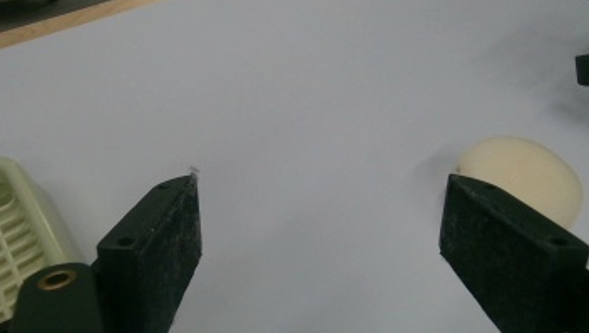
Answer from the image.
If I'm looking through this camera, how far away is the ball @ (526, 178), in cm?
21
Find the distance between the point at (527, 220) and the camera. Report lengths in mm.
77
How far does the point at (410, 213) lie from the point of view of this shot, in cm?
23
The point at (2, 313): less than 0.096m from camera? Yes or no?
no
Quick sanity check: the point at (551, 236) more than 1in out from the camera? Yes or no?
yes
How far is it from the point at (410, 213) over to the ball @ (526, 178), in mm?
65
